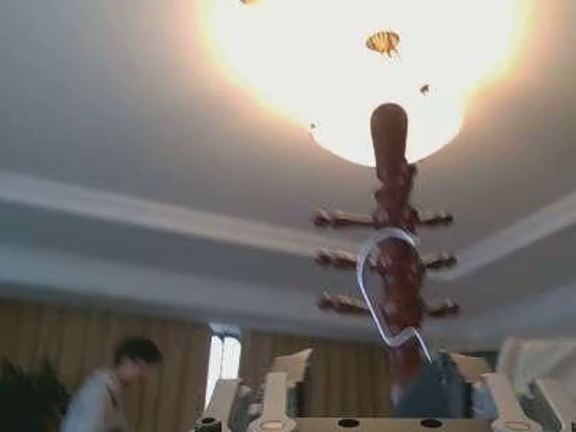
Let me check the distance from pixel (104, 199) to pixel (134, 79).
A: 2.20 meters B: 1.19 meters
B
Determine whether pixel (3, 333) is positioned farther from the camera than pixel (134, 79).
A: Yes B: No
A
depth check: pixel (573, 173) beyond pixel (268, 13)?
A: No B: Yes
B
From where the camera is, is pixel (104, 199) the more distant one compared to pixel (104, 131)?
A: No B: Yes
B
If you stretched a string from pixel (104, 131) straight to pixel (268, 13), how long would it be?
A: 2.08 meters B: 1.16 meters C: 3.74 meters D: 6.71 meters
B
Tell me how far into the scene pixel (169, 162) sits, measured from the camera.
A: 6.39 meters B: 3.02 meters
B
